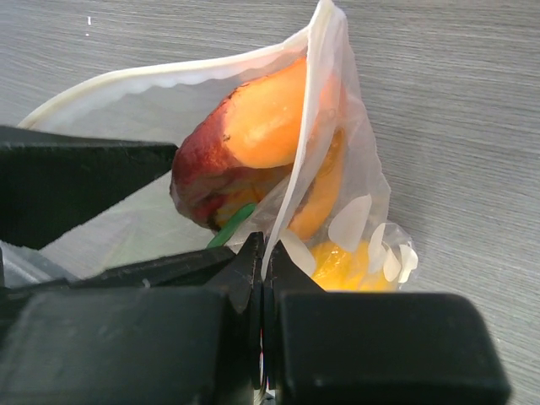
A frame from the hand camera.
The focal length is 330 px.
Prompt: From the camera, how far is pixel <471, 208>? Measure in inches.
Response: Approx. 9.9in.

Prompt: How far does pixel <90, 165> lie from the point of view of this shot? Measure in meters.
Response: Approx. 0.124m.

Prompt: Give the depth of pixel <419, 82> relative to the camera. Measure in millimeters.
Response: Approx. 263mm.

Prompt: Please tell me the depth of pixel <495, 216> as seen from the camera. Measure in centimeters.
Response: Approx. 24.5cm.

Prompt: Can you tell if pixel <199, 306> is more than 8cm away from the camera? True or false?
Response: False.

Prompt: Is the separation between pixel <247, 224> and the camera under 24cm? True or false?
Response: True.

